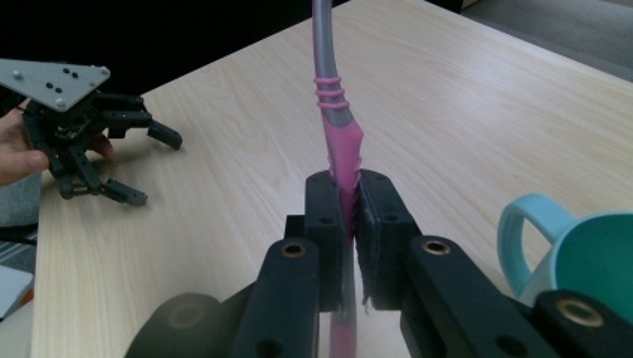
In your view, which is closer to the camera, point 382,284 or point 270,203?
point 382,284

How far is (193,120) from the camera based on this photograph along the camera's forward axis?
0.425m

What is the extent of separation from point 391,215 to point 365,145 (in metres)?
0.266

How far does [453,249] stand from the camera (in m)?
0.071

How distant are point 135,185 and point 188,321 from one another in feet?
1.193

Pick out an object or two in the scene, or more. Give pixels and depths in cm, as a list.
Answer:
- pink grip [342,152]: 9.9 cm

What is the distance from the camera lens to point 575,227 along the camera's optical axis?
0.477 feet

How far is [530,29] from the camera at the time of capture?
156.5 centimetres

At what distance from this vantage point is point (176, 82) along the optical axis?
1.626 feet

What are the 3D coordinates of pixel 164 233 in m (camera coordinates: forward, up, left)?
(0.318, -0.053, 0.148)

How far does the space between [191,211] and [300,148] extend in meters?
0.131

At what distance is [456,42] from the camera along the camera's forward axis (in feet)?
1.406

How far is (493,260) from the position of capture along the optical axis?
0.243m

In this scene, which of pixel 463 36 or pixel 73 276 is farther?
pixel 463 36

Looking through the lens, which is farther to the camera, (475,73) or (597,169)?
(475,73)

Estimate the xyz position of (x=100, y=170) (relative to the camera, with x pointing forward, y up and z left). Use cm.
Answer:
(39.5, 1.1, 26.3)

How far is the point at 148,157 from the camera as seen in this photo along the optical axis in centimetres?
39.5

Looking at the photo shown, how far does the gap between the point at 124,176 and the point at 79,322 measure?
167 mm
